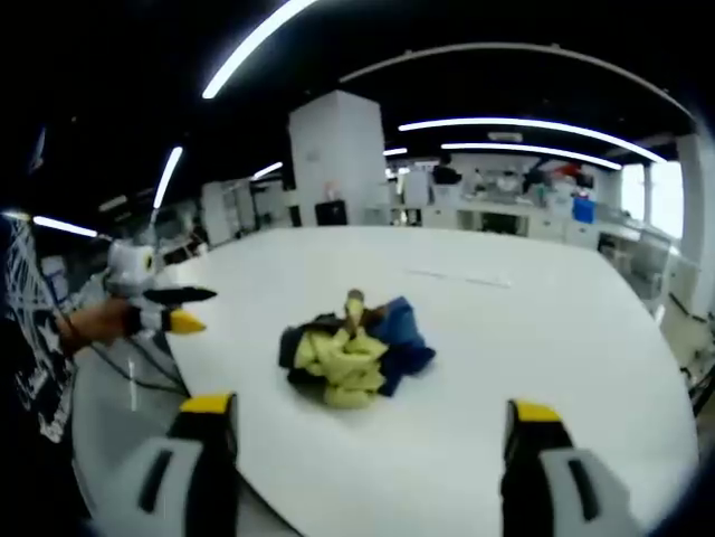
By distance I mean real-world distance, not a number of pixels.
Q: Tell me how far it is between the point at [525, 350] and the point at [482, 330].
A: 86 millimeters.
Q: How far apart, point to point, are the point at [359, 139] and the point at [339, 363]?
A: 3374 millimeters.
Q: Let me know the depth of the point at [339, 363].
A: 246 millimeters.
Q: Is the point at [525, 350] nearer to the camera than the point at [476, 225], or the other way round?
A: The point at [525, 350].
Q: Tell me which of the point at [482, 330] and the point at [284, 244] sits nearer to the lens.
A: The point at [482, 330].
